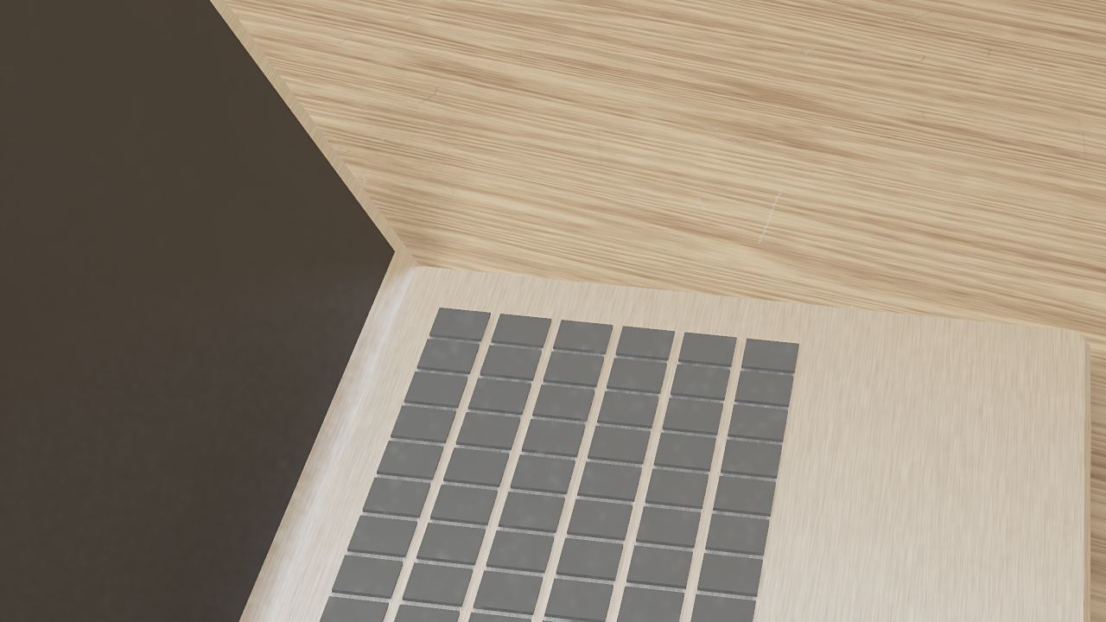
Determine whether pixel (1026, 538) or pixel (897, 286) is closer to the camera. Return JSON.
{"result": "pixel (1026, 538)"}
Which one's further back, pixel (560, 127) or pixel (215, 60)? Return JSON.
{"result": "pixel (560, 127)"}
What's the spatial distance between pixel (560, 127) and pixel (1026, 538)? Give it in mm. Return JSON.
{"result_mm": 294}
